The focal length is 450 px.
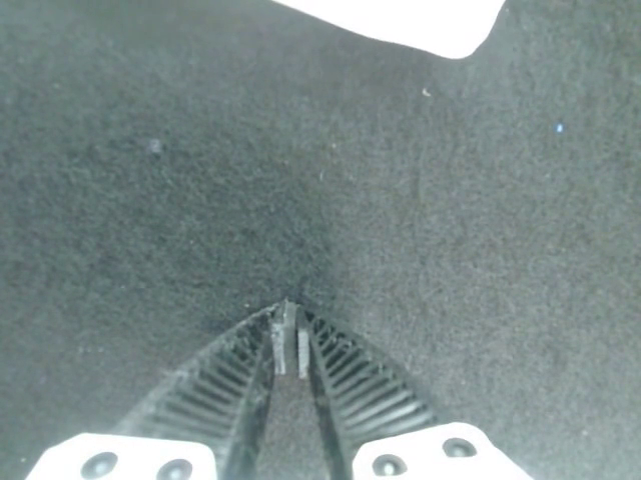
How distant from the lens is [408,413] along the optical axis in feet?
0.297

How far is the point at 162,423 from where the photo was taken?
0.085m

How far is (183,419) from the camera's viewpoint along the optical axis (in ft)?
0.282

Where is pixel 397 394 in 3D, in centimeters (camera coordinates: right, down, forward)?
(1.3, 3.2, 9.4)

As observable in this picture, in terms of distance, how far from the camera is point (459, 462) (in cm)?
7.4

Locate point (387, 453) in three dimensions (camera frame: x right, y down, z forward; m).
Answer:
(0.008, 0.036, 0.076)

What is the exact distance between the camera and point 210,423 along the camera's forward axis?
85 mm

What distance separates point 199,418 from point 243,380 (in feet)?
0.041

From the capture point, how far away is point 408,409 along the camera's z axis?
91 mm

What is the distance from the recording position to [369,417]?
89 mm

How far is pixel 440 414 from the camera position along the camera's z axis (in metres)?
0.090

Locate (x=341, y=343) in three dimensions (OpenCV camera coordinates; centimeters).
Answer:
(0.1, 2.5, 11.0)

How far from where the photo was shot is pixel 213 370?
0.323ft
